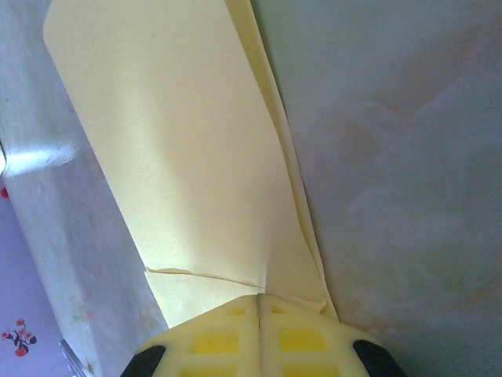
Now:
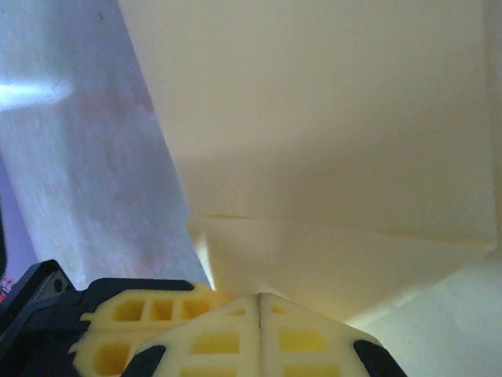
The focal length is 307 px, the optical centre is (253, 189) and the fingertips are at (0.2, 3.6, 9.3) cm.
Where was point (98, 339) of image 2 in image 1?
out of view
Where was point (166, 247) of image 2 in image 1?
[140, 296]
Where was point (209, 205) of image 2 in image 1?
[159, 261]
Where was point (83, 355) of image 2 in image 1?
out of view
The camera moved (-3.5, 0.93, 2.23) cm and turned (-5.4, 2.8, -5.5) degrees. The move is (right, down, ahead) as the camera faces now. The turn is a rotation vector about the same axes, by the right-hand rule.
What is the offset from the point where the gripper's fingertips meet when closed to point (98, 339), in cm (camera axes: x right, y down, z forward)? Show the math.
Match in image 1: out of view, so can't triangulate
Estimated depth: about 9.4 cm
Right of the camera = (x - centre x) * depth / focal length = (98 - 253) * 9.4 / 307 = -4.7 cm
Down from the camera = (y - centre y) * depth / focal length = (339 - 189) * 9.4 / 307 = 4.6 cm
Offset = (right, down, depth) - fingertips = (-4.7, 4.6, 9.4) - (0.2, 3.6, 9.3) = (-4.9, 1.0, 0.1) cm
Between the fingers? no
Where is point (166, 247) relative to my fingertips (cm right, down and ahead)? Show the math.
Match in image 1: (140, 296)
Lens distortion: small
With the camera's turn undone = (140, 296) rotated by (5.4, -2.8, 5.5) degrees = (118, 254)
Disparity in x = 118 - 166 = -48 px
Pixels from centre = 118 - 253 = -135 px
Depth = (focal length * move right - pixels from centre * move ahead) / disparity = (307 * (-3.5) - (-135) * 2.23) / (-48) = (-1074.5 - (-301.05)) / (-48) = -773.45 / (-48) = 16.1 cm
Right of the camera = (x - centre x) * depth / focal length = (166 - 253) * 16.1 / 307 = -4.6 cm
Down from the camera = (y - centre y) * depth / focal length = (247 - 189) * 16.1 / 307 = 3.0 cm
Offset = (right, down, depth) - fingertips = (-4.6, 3.0, 16.1) - (0.2, 3.6, 9.3) = (-4.8, -0.6, 6.8) cm
Between the fingers? no
